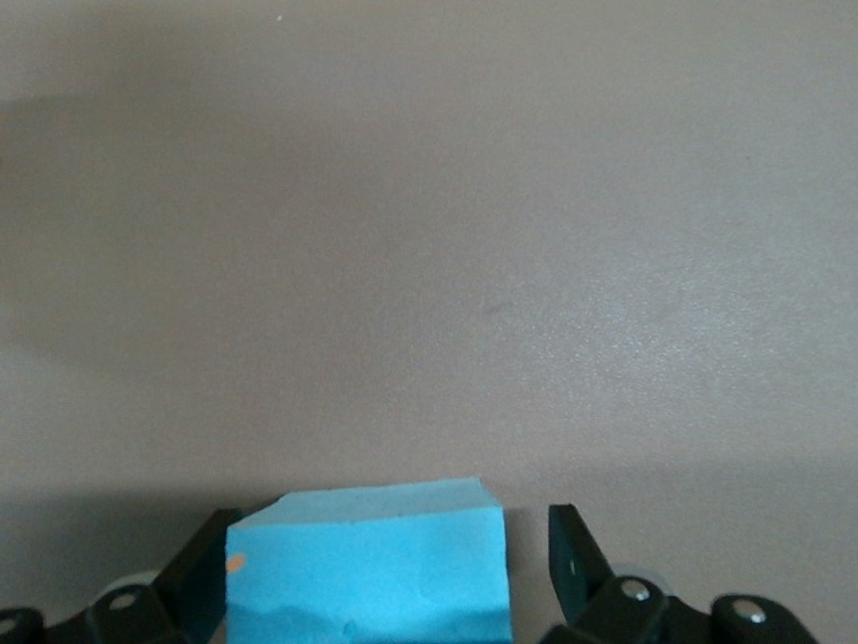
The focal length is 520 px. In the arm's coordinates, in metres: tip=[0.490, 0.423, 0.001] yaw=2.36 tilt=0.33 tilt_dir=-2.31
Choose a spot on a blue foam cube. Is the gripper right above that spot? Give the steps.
Blue foam cube: at (369, 562)
Where the gripper would land: (398, 513)
Error right in the image: about -0.003 m
Error up in the image: about -0.004 m
Image right, in the arm's axes = (cos(yaw), sin(yaw)) = (cos(2.36), sin(2.36)) = (-0.710, 0.704)
Image up, in the arm's axes = (-sin(yaw), cos(yaw)) = (-0.704, -0.710)
Move = error right * image right + error up * image up = -0.003 * (-0.710, 0.704) + (-0.004) * (-0.704, -0.710) = (0.005, 0.001) m
Goal = tip + move = (0.490, 0.423) + (0.005, 0.001) = (0.495, 0.424) m
Length of the move = sqrt(0.005^2 + 0.001^2) = 0.005 m
Lined up (within 0.02 m)? 0.005 < 0.02, so yes
